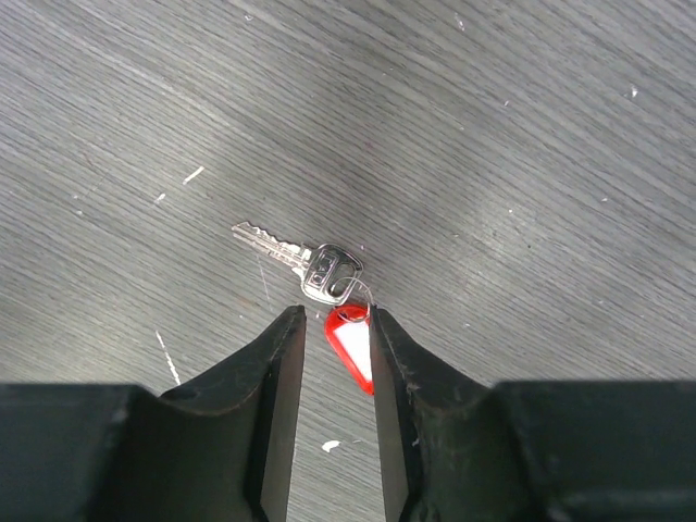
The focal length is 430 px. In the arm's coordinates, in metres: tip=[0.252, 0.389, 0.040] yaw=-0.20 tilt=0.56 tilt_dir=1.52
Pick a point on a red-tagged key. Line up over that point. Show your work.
Red-tagged key: pixel (327, 271)
Where the gripper would land: (341, 292)
Error right in the picture ≈ -0.006 m
Error up in the picture ≈ 0.008 m
Picture right, in the arm's axes = (cos(yaw), sin(yaw)) = (cos(-0.20), sin(-0.20)) = (0.980, -0.199)
Picture up, in the arm's axes = (-sin(yaw), cos(yaw)) = (0.199, 0.980)
Move = error right · picture right + error up · picture up = -0.006 · (0.980, -0.199) + 0.008 · (0.199, 0.980) = (-0.004, 0.009) m
Goal = tip + move = (0.252, 0.389) + (-0.004, 0.009) = (0.248, 0.398) m
Distance to move = √((-0.004)² + 0.009²) = 0.010 m
Lined up to begin with (within 0.02 m)? 0.010 < 0.02, so yes
